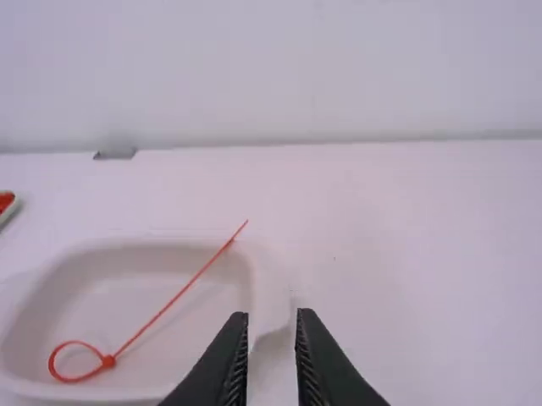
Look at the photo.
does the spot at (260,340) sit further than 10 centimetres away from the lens yes
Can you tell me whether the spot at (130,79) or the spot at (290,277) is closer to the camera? the spot at (290,277)
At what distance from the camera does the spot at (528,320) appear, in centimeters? 28.5 centimetres
